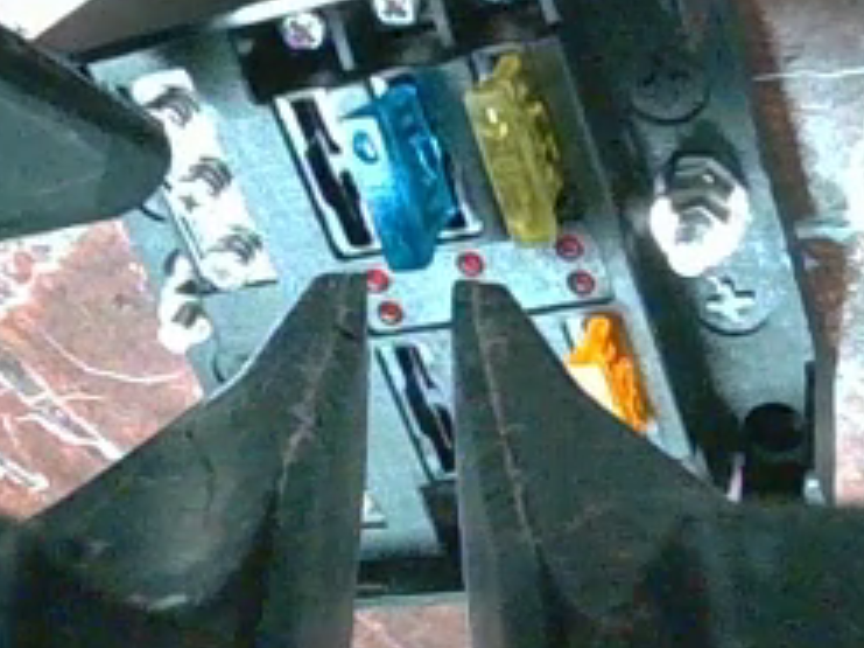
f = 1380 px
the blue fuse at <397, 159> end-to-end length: 1.9 cm
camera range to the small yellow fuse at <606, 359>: 16.0 cm
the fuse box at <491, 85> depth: 14.8 cm
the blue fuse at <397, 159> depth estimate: 15.4 cm
